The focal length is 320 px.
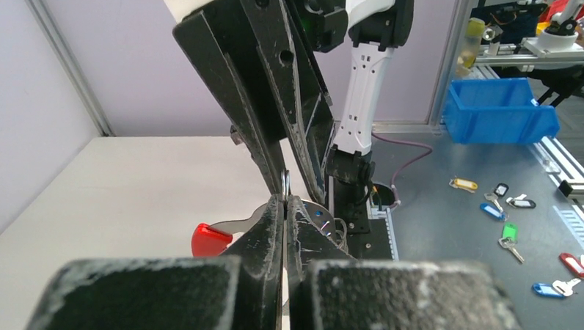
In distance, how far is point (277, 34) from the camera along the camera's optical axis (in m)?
0.168

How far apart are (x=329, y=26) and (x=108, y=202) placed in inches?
27.60

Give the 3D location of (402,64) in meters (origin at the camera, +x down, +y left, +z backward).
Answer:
(-0.261, -0.285, -0.814)

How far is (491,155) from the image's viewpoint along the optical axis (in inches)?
31.10

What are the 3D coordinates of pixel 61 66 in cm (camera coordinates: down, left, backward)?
(-27.5, 64.2, -86.3)

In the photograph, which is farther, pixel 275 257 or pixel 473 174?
pixel 473 174

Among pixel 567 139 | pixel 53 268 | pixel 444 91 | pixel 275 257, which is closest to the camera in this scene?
pixel 275 257

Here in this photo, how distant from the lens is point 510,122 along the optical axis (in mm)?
772

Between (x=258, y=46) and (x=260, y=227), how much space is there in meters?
0.112

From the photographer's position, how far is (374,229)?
0.641 meters

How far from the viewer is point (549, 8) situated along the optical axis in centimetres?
125.4

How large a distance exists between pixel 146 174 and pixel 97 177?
13.2 cm

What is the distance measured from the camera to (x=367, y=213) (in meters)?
0.673

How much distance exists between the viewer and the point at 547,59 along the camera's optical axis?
1192 mm

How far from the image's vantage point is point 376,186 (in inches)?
28.72

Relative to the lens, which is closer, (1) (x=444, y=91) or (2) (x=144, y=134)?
(1) (x=444, y=91)

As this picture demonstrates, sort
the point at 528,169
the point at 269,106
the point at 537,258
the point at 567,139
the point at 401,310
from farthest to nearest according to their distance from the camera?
the point at 567,139
the point at 528,169
the point at 537,258
the point at 269,106
the point at 401,310

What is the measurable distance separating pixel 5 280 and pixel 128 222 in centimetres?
23.7

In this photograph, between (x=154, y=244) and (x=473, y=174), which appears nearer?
(x=154, y=244)

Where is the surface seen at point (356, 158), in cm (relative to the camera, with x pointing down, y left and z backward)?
(-1.3, -12.0, -58.8)

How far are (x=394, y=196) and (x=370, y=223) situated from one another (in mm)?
95

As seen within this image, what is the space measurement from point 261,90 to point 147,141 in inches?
34.18

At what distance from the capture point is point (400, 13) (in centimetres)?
45.8
